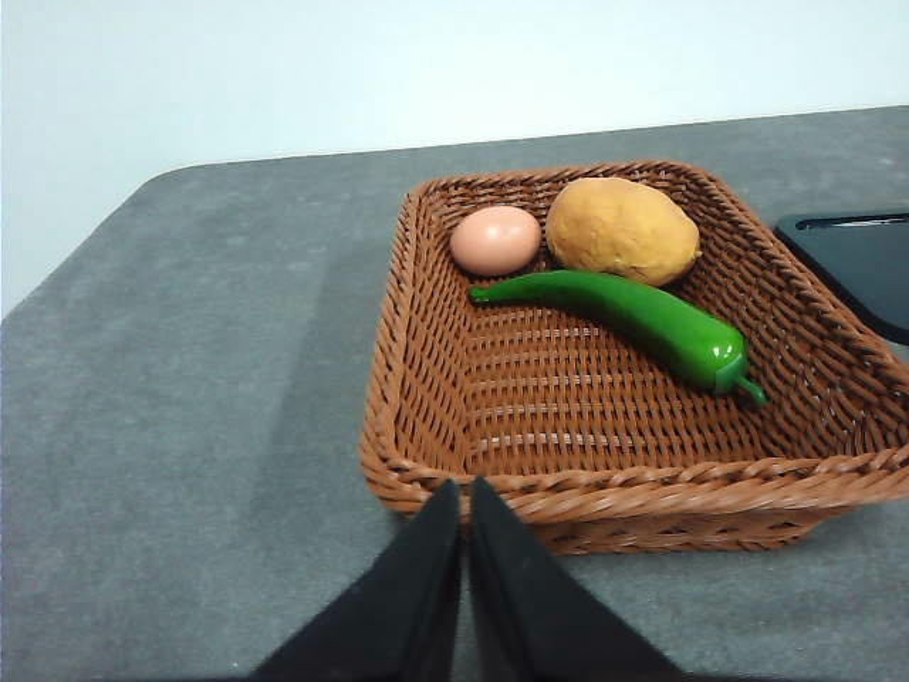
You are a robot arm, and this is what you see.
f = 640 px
Suppose the green pepper at pixel (x=702, y=348) and a cup placed at the exact middle of the image trade positions. Which way does the cup travel, right or left?
Answer:
right
If the photo were cut along a vertical line running between the pale pink egg-like fruit at pixel (x=497, y=240) and the green pepper at pixel (x=702, y=348), which piece would hold the green pepper at pixel (x=702, y=348), the right or left one?
Answer:
right
